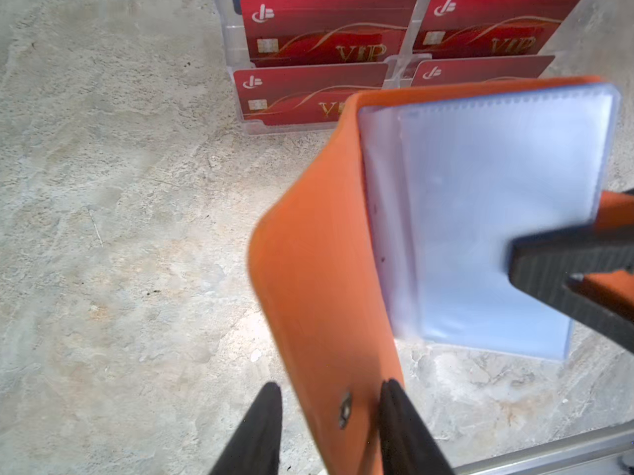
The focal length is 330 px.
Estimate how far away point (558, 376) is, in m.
0.290
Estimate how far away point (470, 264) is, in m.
0.115
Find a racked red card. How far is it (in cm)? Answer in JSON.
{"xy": [285, 94], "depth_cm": 19.6}
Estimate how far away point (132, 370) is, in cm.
23.8
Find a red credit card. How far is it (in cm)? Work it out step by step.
Pixel: (331, 28)
Edge pixels: (245, 30), (407, 27)
Size in pixels = √((407 − 245)² + (30 − 27)²) = 162 px
Physical size ≈ 8.5 cm
Distance from the camera = focal length × physical size ÷ size in pixels = 330 × 8.5 ÷ 162 = 17.3 cm
